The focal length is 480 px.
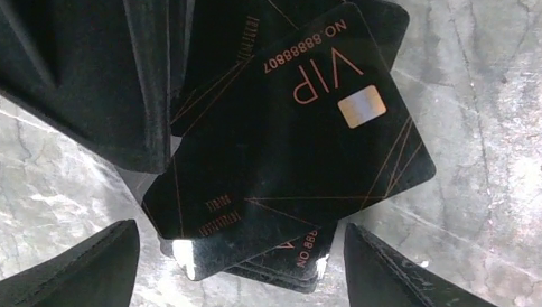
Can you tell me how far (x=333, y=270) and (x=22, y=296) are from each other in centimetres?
9.8

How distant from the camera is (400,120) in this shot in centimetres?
13.4

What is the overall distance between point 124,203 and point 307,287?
0.067m

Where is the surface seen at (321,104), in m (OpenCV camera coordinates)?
(0.014, -0.013, 0.135)

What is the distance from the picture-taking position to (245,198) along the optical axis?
0.478ft

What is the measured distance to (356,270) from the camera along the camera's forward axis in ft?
0.426

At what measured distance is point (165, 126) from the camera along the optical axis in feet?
0.362

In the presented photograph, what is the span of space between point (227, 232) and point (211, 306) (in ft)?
0.114

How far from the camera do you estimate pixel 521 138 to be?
0.448ft

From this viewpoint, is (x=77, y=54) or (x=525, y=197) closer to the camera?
(x=77, y=54)

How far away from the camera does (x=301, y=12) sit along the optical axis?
131 millimetres

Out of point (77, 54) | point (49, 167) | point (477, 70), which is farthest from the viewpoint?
point (49, 167)

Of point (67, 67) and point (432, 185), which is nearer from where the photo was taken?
point (67, 67)

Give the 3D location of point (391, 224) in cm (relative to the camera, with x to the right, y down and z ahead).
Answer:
(3.7, 2.2, 14.9)

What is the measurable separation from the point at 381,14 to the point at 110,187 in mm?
99

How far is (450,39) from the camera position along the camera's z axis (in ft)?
0.432

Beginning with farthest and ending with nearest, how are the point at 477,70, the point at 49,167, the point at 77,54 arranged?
the point at 49,167 > the point at 477,70 > the point at 77,54

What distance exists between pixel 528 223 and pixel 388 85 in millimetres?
60

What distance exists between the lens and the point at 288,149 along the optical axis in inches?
5.50

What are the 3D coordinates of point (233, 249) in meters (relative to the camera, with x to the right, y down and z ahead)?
(-0.012, 0.030, 0.151)

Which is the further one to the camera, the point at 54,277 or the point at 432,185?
the point at 432,185

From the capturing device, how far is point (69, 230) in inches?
6.52
